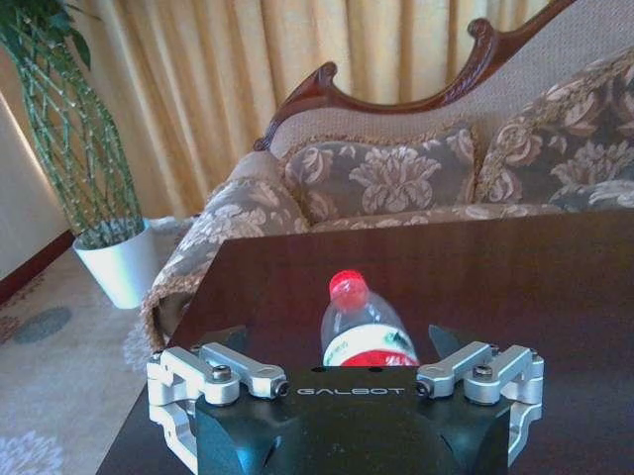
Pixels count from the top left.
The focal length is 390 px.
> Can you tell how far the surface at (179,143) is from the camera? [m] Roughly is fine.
2.20 meters
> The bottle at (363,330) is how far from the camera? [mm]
255 millimeters
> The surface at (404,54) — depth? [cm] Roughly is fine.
193 centimeters
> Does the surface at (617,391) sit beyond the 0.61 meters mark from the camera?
No
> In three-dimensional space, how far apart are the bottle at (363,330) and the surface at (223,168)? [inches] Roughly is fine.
85 inches
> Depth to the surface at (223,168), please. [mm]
2270 millimeters
